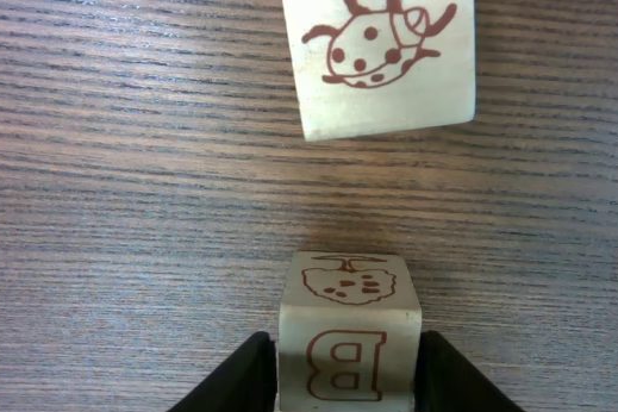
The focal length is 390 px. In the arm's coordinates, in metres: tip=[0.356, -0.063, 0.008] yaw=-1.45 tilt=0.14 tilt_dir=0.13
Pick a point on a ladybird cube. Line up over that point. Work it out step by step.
Ladybird cube: pixel (379, 66)
Where the gripper would land: (345, 352)
Offset right in the picture ≈ 0.006 m
Offset up in the picture ≈ 0.066 m
Picture right, in the arm's axes = (cos(yaw), sin(yaw)) = (cos(-1.45), sin(-1.45)) = (0.121, -0.993)
Picture up, in the arm's axes = (-sin(yaw), cos(yaw)) = (0.993, 0.121)
Move = offset right * picture right + offset up * picture up = 0.006 * (0.121, -0.993) + 0.066 * (0.993, 0.121) = (0.066, 0.002) m
Goal = tip + move = (0.356, -0.063) + (0.066, 0.002) = (0.422, -0.061) m
Distance to move = sqrt(0.066^2 + 0.002^2) = 0.066 m
Already lined up (within 0.02 m)? 0.066 >= 0.02, so no
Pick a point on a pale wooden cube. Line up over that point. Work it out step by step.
Pale wooden cube: pixel (349, 295)
Where the gripper would land: (345, 352)
Offset right in the picture ≈ 0.001 m
Offset up in the picture ≈ 0.018 m
Picture right, in the arm's axes = (cos(yaw), sin(yaw)) = (cos(-1.45), sin(-1.45)) = (0.121, -0.993)
Picture up, in the arm's axes = (-sin(yaw), cos(yaw)) = (0.993, 0.121)
Move = offset right * picture right + offset up * picture up = 0.001 * (0.121, -0.993) + 0.018 * (0.993, 0.121) = (0.018, 0.001) m
Goal = tip + move = (0.356, -0.063) + (0.018, 0.001) = (0.374, -0.062) m
Distance to move = sqrt(0.018^2 + 0.001^2) = 0.018 m
Already lined up (within 0.02 m)? 0.018 < 0.02, so yes
